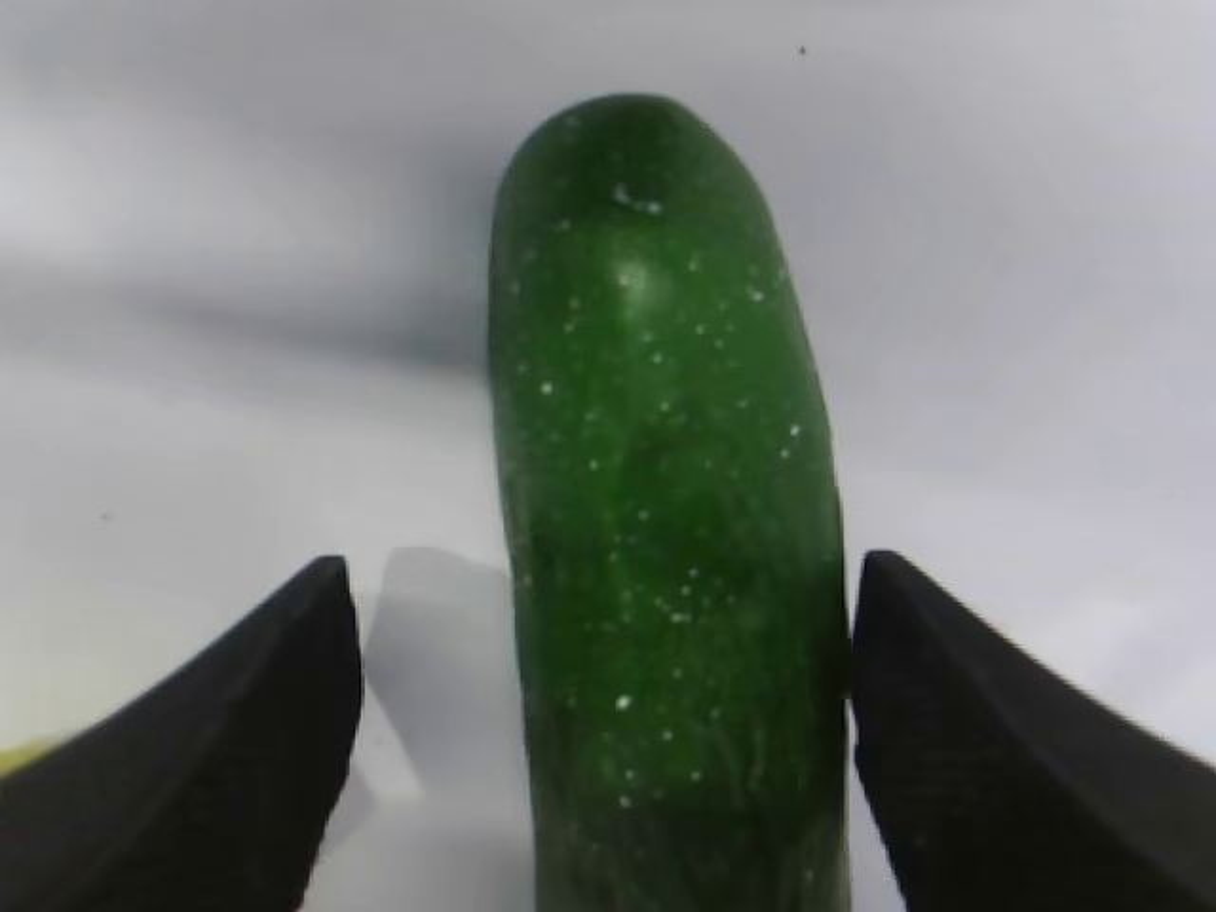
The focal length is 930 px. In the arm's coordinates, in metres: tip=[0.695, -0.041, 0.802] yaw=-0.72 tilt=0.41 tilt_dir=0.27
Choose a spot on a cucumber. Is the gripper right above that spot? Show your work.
Cucumber: pixel (656, 437)
Where the gripper would land: (603, 616)
Gap right in the picture ≈ 0.000 m
Gap up in the picture ≈ 0.025 m
Picture right, in the arm's axes = (cos(yaw), sin(yaw)) = (cos(-0.72), sin(-0.72)) = (0.752, -0.659)
Picture up, in the arm's axes = (-sin(yaw), cos(yaw)) = (0.659, 0.752)
Move = gap right × picture right + gap up × picture up = 0.000 × (0.752, -0.659) + 0.025 × (0.659, 0.752) = (0.016, 0.019) m
Goal = tip + move = (0.695, -0.041) + (0.016, 0.019) = (0.711, -0.022) m
Distance to move = √(0.016² + 0.019²) = 0.025 m
Lined up (within 0.02 m)? 0.025 ≥ 0.02, so no
